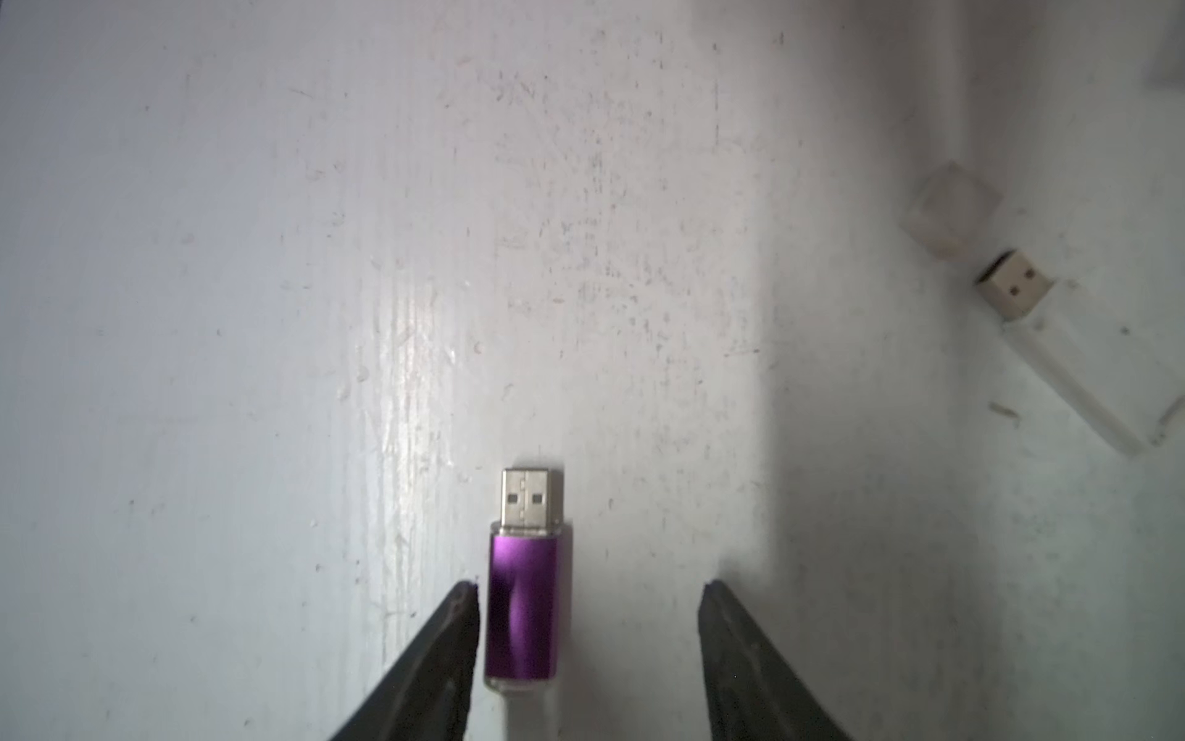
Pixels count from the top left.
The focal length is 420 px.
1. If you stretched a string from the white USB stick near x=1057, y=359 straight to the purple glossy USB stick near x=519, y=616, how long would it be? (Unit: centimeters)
It's about 14.6 centimeters.
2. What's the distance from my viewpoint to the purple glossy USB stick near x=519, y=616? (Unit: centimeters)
I'd estimate 9.9 centimeters.
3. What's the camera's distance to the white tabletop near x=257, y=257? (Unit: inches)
The camera is 4.5 inches from the white tabletop near x=257, y=257.
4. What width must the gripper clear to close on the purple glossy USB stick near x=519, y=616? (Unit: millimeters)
About 17 millimeters, judging by the image.
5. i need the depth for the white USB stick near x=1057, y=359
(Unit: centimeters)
Maybe 10.4 centimeters.
